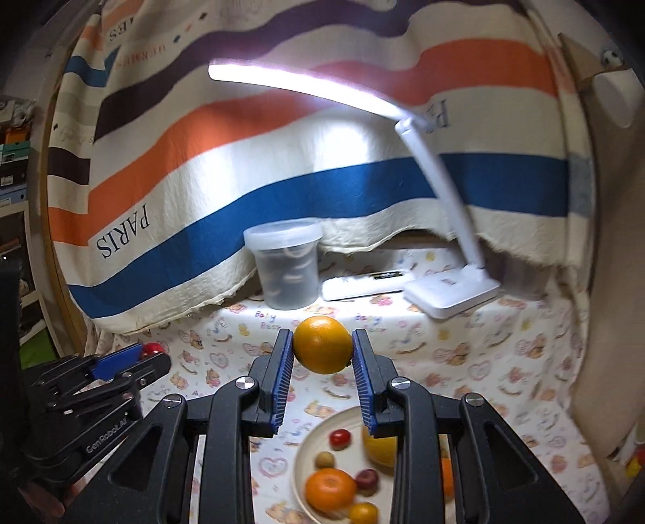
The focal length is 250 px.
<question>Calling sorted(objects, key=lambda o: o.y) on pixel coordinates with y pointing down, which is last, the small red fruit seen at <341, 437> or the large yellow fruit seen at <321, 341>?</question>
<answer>the small red fruit</answer>
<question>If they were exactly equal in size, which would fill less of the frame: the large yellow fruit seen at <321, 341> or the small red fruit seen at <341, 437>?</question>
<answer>the small red fruit</answer>
